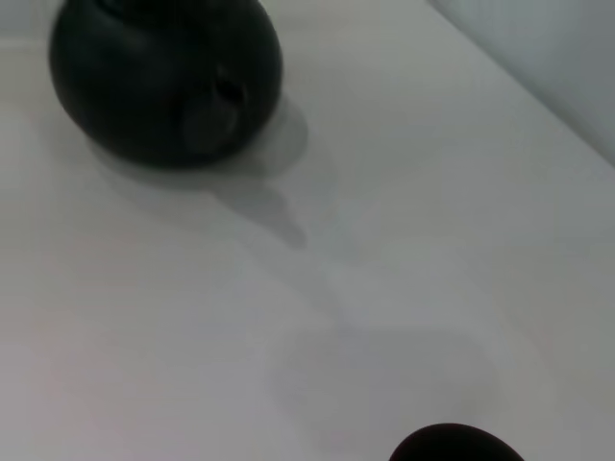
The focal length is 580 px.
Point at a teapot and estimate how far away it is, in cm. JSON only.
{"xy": [163, 77], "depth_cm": 27.4}
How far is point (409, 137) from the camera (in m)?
0.38
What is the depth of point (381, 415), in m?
0.24
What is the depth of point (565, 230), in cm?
33.8
